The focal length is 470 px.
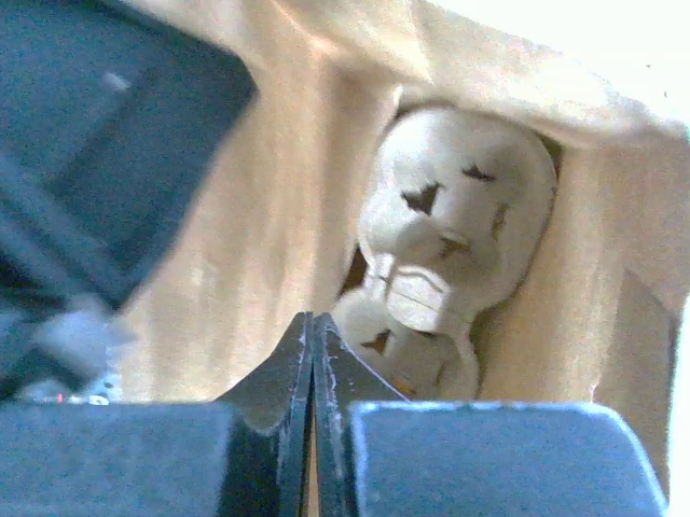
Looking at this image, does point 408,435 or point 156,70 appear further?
point 156,70

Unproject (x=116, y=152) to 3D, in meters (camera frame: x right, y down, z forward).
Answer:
(-0.046, -0.022, 0.092)

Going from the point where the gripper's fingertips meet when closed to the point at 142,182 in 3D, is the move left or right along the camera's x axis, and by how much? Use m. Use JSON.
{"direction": "left", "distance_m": 0.033}

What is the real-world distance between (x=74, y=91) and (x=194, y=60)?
3.5 centimetres

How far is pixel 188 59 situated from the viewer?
0.112 m

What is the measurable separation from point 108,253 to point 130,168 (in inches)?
0.82

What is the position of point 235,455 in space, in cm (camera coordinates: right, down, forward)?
(-0.8, 1.5, 3.4)

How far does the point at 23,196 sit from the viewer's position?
0.221 ft

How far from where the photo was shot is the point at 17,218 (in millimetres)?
67

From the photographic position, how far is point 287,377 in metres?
0.091

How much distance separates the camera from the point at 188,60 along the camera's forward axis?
11.2 cm

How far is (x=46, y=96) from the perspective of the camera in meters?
0.082

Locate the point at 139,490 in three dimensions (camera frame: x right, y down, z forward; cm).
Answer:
(-1.3, 1.5, 2.9)

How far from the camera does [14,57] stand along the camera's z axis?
0.079 meters

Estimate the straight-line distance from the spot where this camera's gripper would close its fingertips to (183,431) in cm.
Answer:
11.7

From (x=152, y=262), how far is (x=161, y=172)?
21 mm

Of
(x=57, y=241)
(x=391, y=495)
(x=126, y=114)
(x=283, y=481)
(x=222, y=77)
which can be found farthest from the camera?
(x=222, y=77)

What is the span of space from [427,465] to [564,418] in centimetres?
1.1

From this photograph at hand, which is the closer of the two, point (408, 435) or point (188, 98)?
point (408, 435)

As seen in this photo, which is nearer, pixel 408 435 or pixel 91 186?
pixel 408 435

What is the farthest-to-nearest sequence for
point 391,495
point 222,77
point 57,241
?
point 222,77
point 57,241
point 391,495

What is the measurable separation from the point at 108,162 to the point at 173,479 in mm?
78

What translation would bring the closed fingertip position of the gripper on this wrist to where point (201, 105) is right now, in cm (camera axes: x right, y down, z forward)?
(-2.6, -5.8, -3.6)

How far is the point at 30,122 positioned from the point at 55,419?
0.224 ft

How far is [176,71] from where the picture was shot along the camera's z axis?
108 millimetres

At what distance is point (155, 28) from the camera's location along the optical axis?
0.105 meters
